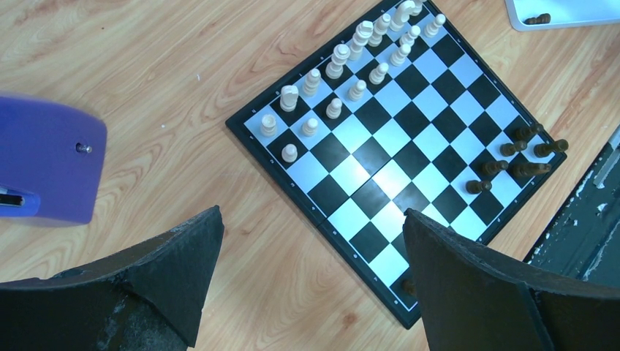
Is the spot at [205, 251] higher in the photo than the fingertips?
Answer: No.
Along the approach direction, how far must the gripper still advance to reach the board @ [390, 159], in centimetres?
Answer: 15.0 cm.
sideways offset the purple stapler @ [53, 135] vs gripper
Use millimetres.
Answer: 209 mm left.
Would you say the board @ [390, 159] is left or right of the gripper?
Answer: Right.
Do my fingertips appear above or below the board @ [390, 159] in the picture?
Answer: Below.
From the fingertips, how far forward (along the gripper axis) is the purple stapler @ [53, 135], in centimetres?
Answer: 10.2 cm.
